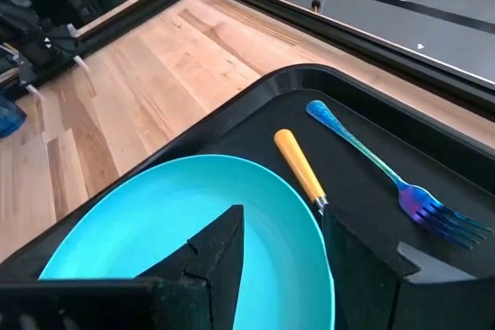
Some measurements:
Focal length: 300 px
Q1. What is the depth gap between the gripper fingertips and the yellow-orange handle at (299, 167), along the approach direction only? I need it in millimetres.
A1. 169 mm.

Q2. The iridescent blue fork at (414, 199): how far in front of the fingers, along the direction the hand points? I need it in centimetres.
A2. 11.6 cm.

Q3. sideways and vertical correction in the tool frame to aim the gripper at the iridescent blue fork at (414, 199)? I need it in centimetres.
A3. Right 11.3 cm, then down 5.2 cm.

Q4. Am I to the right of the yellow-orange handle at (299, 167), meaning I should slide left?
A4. No.

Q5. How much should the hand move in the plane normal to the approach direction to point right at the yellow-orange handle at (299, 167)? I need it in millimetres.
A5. Right 27 mm, then down 45 mm.

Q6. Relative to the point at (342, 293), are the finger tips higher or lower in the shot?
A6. Higher.

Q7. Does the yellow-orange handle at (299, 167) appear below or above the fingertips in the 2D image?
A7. Above.

